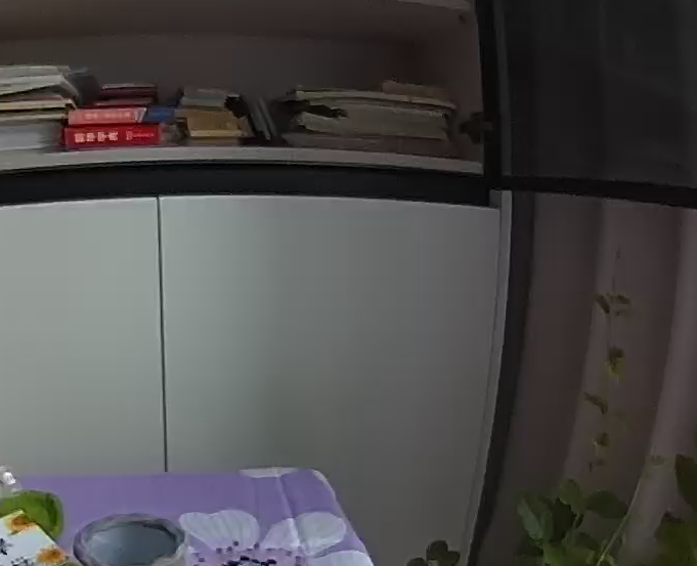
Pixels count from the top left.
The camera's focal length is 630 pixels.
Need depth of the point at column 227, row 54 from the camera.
1.151 m.

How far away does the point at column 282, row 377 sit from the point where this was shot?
0.921 m.

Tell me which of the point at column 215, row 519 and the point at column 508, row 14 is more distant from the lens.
The point at column 508, row 14.

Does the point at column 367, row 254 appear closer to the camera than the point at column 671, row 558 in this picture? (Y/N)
N.

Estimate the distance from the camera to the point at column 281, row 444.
0.935 m.

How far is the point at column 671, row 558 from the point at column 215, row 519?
0.521 m.

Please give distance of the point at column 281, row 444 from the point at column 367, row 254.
0.314 m.

